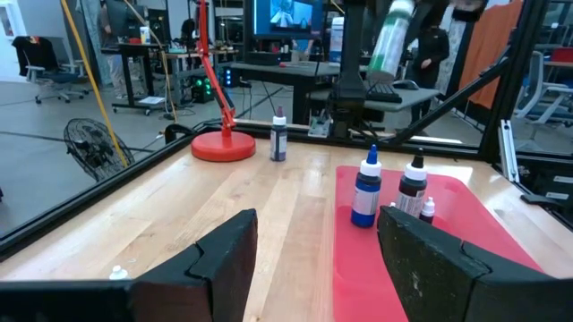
Distance from the claw tips to the dark bottle @ (412,186) is estimated at 329 mm.
In the gripper's forward direction, the gap from the tips to the blue bottle @ (366,190) measures 281 mm.
Lining my fingers up with the blue bottle @ (366,190) takes a sideways move of 100 mm right.
